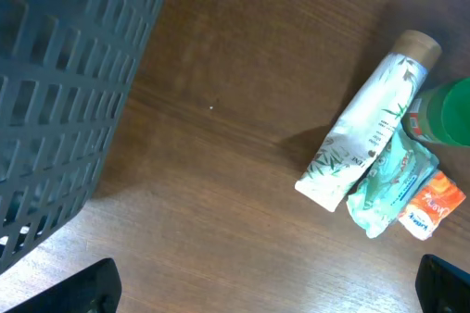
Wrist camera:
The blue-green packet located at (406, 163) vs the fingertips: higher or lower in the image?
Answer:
Higher.
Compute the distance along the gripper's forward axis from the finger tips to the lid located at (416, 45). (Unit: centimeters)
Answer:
~25.9 cm.
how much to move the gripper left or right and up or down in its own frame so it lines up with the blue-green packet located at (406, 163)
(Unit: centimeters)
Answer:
15.0 cm to the right / 6.9 cm down.
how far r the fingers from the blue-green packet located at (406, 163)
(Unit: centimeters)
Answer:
~28.1 cm.
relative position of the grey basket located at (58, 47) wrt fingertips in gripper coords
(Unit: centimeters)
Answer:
12.2 cm to the left / 5.9 cm up / 11.4 cm forward.
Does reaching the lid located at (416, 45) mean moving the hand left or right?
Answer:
Right.
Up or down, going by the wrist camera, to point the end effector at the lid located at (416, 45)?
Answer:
Up.
